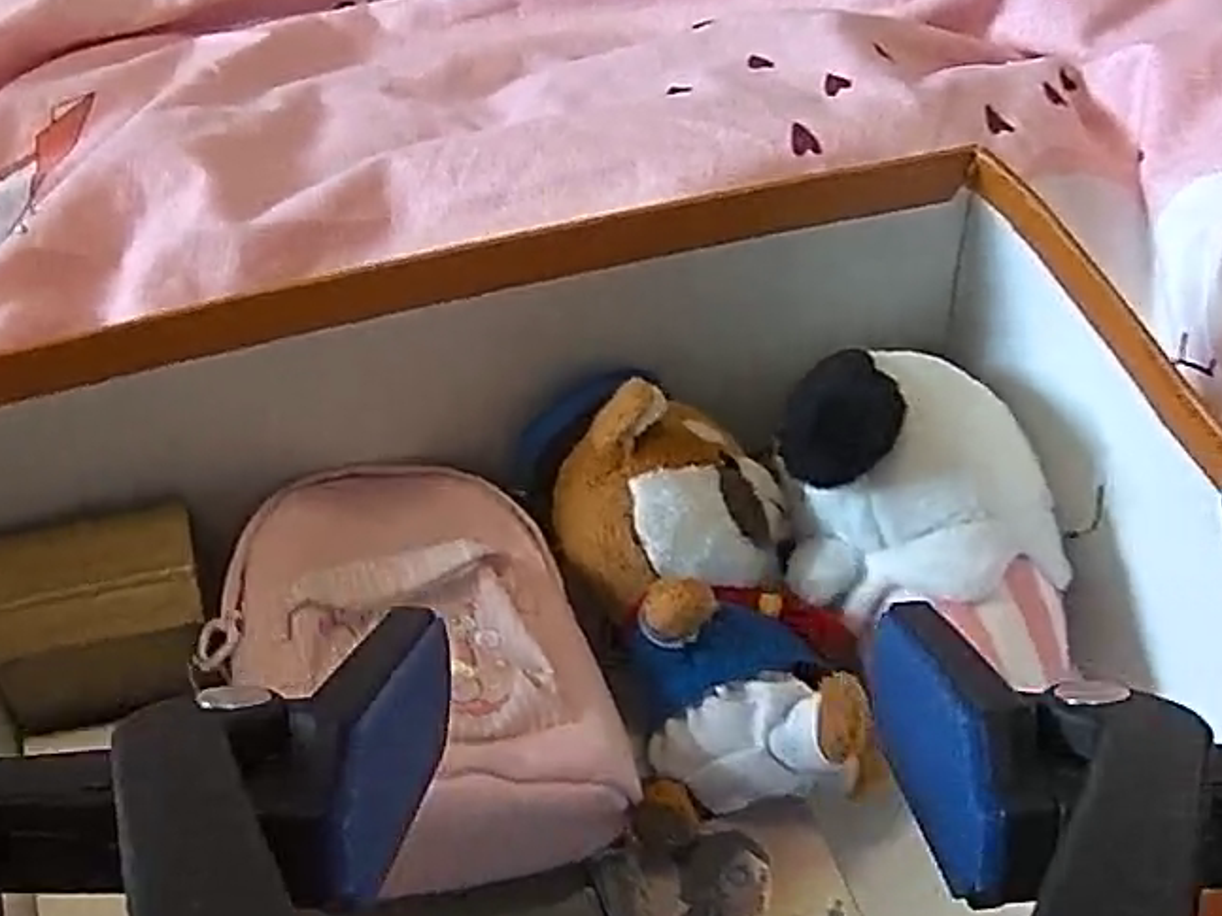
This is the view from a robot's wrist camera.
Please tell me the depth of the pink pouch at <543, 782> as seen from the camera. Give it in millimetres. roughly 299 millimetres
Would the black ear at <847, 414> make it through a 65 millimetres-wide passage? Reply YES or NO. YES
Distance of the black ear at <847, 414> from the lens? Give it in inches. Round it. roughly 13 inches
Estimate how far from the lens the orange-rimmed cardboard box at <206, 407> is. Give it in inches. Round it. roughly 14 inches
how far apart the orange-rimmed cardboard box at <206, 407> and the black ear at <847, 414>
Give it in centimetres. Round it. roughly 16 centimetres
